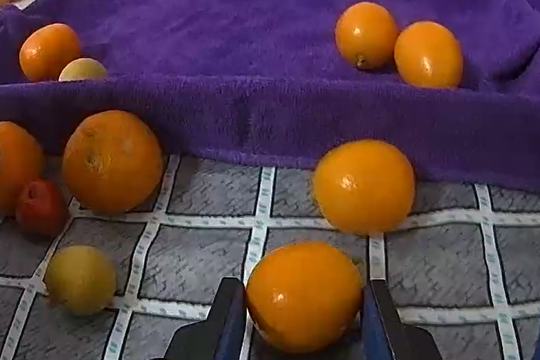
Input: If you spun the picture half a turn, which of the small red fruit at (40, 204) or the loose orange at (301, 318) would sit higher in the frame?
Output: The loose orange
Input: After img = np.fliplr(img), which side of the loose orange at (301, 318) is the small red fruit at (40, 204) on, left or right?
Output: Right
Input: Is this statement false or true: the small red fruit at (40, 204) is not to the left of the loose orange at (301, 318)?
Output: False
